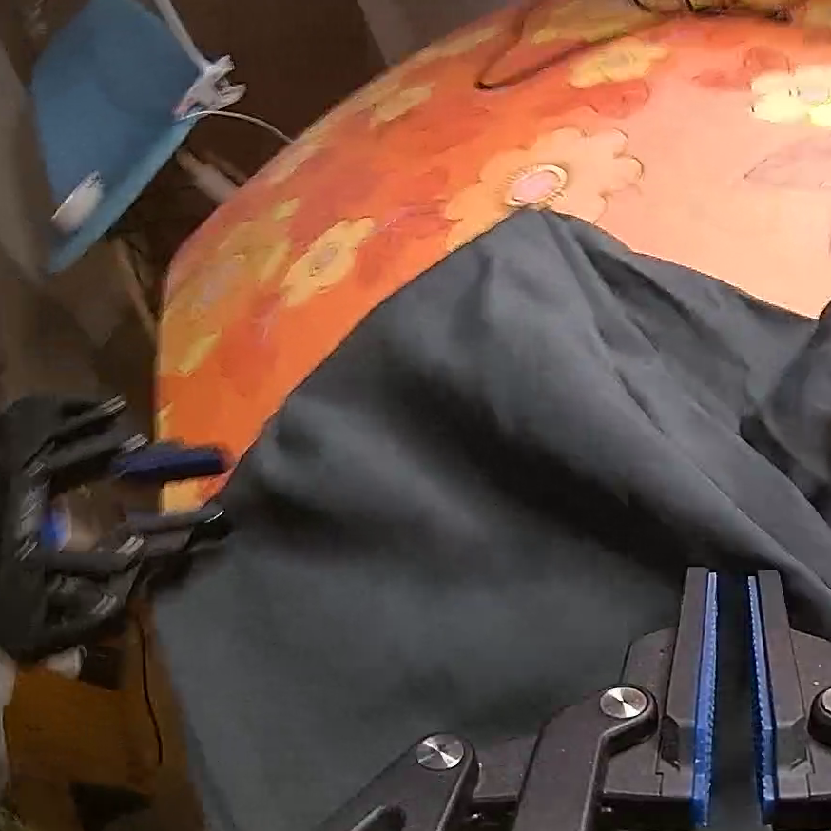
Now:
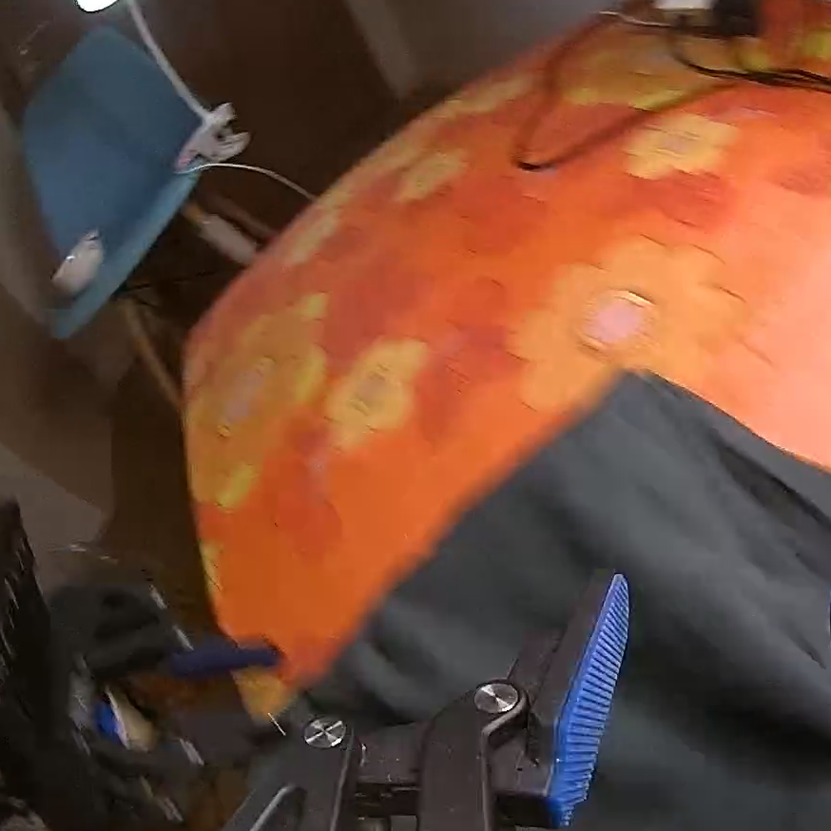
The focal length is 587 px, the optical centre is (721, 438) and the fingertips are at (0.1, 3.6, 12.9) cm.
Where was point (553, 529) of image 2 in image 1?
[432, 314]
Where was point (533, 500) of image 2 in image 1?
[422, 294]
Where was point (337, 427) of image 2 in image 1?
[290, 291]
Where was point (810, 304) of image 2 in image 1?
[706, 164]
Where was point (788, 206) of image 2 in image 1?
[702, 98]
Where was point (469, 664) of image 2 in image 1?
[351, 438]
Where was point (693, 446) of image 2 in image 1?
[568, 252]
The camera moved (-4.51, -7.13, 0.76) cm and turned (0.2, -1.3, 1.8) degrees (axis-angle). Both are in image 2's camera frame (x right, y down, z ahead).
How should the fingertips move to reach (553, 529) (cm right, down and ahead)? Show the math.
Match in image 1: (432, 314)
Lens distortion: too large to triangulate
Depth: about 18.7 cm
Right of the camera: about -5.6 cm
Down from the camera: about 3.0 cm
From the fingertips = (right, down, depth) - fingertips = (-5.6, 3.0, 18.7) - (0.1, 3.6, 12.9) = (-5.7, -0.6, 5.8) cm
Is that point where the fingertips would close? no
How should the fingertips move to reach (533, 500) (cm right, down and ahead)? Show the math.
Match in image 1: (422, 294)
Lens distortion: too large to triangulate
Depth: about 19.3 cm
Right of the camera: about -6.4 cm
Down from the camera: about 2.1 cm
From the fingertips = (right, down, depth) - fingertips = (-6.4, 2.1, 19.3) - (0.1, 3.6, 12.9) = (-6.5, -1.5, 6.4) cm
Is that point where the fingertips would close? no
